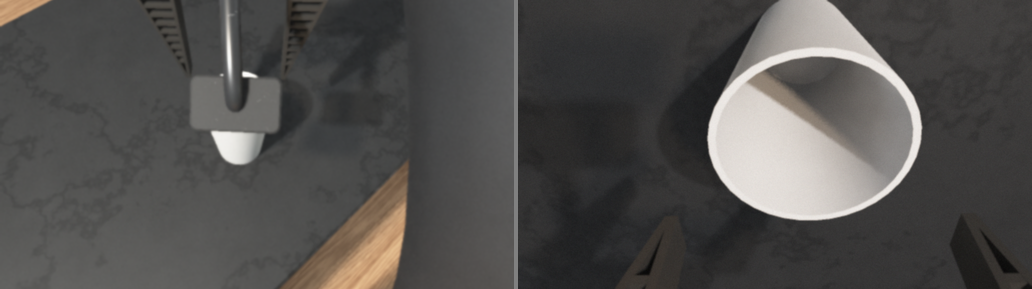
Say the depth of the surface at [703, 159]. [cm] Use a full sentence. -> The camera's distance to the surface at [703, 159] comes out to 29.6 cm.
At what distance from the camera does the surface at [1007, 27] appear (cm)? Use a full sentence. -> The range from the camera to the surface at [1007, 27] is 23.4 cm.
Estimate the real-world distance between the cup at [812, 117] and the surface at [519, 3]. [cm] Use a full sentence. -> The actual distance between the cup at [812, 117] and the surface at [519, 3] is close to 18.4 cm.
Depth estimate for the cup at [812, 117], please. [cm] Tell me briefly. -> The depth of the cup at [812, 117] is 22.7 cm.
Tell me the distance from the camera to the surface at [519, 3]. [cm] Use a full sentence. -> The camera's distance to the surface at [519, 3] comes out to 22.8 cm.
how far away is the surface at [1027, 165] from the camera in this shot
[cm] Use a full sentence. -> The camera is separated from the surface at [1027, 165] by 29.7 cm.
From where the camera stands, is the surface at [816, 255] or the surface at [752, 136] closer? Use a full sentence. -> For the surface at [816, 255] versus the surface at [752, 136], closer to the camera is the surface at [752, 136].
